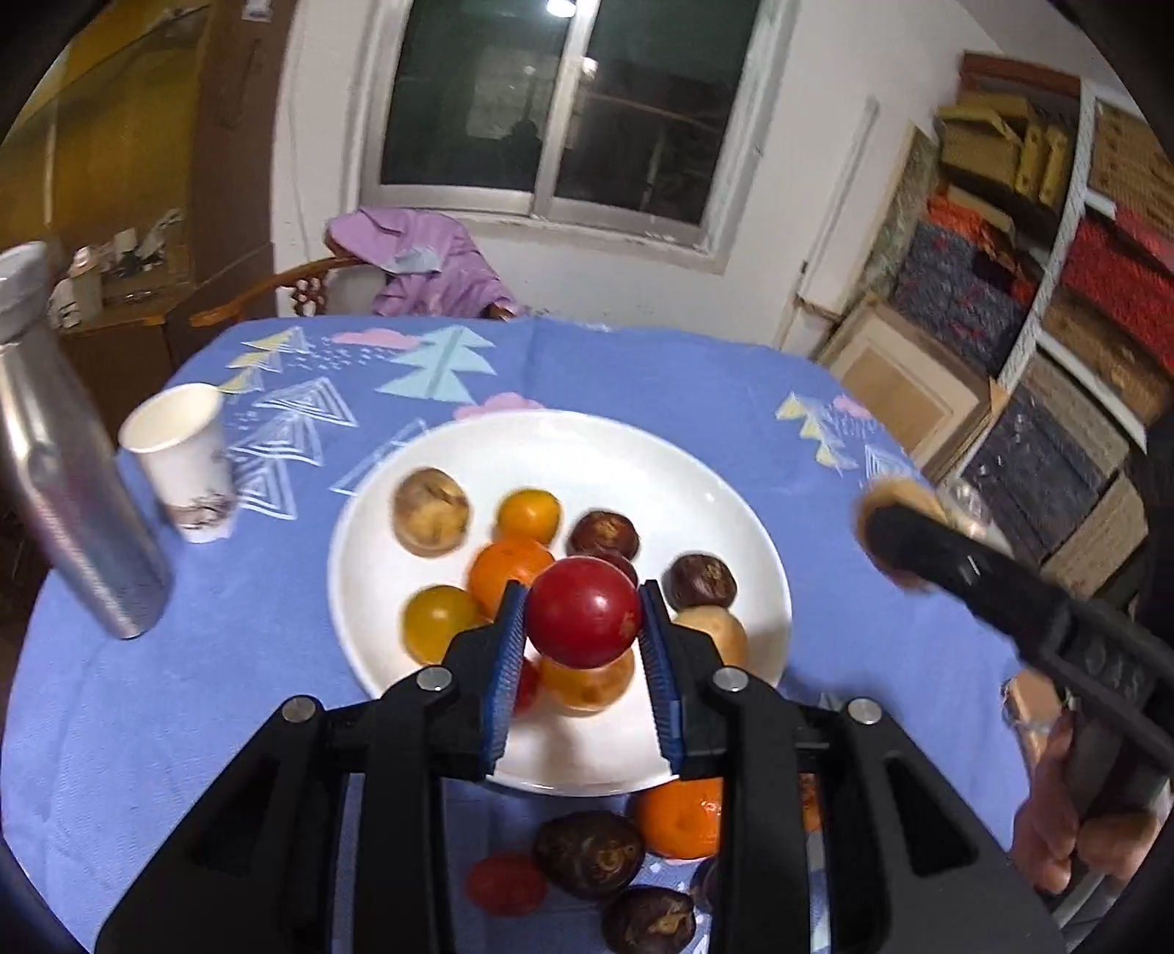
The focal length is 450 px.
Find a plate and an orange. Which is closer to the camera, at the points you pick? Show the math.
Plate: pixel (593, 461), depth ≈ 32.3 cm
Orange: pixel (515, 558), depth ≈ 21.0 cm
Compare the depths: 21.0 < 32.3
Closer: orange
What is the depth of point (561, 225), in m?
1.17
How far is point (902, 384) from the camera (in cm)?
107.2
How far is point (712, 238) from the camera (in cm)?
126.5
